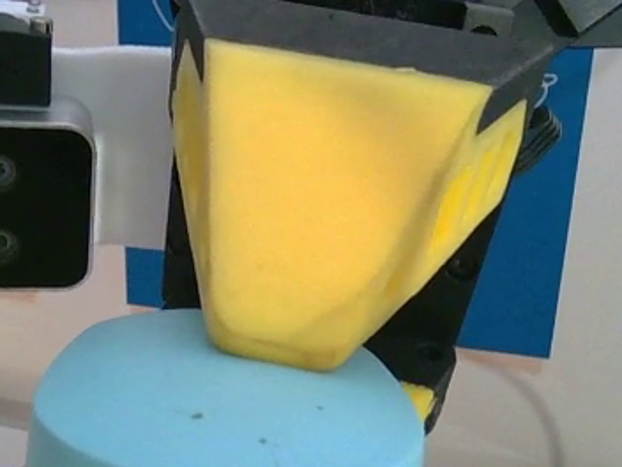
<question>Say how much deeper the spot at (158, 6) sits than the spot at (41, 94). [millimetres] Answer in JSON.</question>
<answer>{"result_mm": 496}</answer>
<question>Say how much deeper the spot at (142, 206) sits than the spot at (389, 386). [millimetres] Answer in JSON.</question>
<answer>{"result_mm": 95}</answer>
<question>Say how much deeper the spot at (500, 23) sits than the spot at (225, 94). [millimetres] Answer in JSON.</question>
<answer>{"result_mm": 60}</answer>
<question>How far back from the lens is the spot at (76, 50)? [millimetres] Answer in JSON.</question>
<answer>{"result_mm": 157}</answer>
<question>How far does the spot at (76, 50) sit from the spot at (500, 23)? [millimetres] Answer in JSON.</question>
<answer>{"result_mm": 92}</answer>
<question>What's the straight distance from the spot at (389, 386) over to the spot at (158, 6)? [millimetres] Answer in JSON.</question>
<answer>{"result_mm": 631}</answer>
